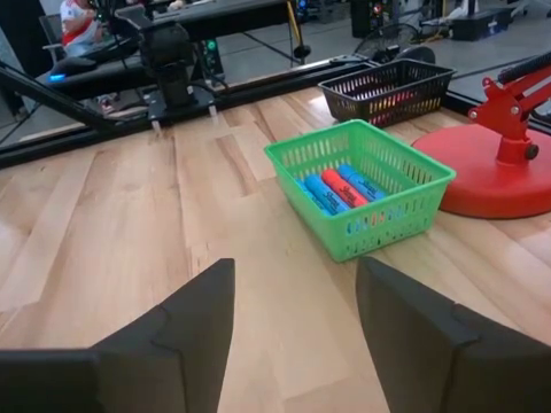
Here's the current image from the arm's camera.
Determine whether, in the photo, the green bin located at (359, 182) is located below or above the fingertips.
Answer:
above
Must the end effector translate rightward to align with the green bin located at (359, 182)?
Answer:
yes
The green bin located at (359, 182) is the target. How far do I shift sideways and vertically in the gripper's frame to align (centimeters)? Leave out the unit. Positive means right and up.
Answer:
[8.5, -4.9]
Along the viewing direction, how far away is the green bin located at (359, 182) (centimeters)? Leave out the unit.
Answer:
36.8
